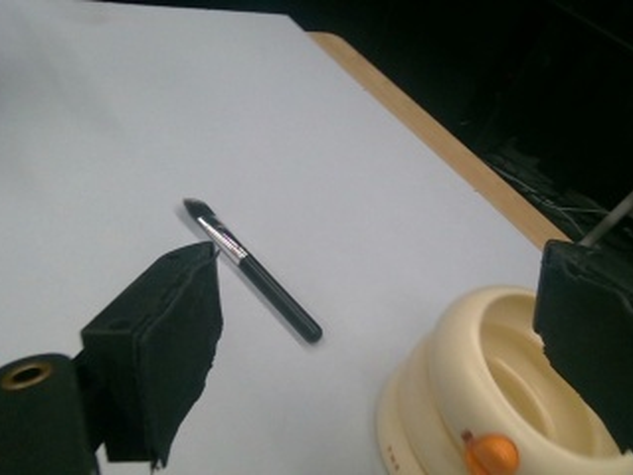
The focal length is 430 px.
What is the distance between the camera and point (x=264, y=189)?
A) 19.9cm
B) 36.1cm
B) 36.1cm
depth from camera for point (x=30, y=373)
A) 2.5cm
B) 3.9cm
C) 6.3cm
C) 6.3cm
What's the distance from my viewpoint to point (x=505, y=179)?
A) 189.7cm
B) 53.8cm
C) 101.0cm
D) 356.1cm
A) 189.7cm
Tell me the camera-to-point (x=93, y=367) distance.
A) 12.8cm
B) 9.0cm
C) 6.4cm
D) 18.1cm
C) 6.4cm
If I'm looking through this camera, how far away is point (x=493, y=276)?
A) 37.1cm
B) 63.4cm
A) 37.1cm
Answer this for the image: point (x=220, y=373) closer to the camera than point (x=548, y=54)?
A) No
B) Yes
B) Yes
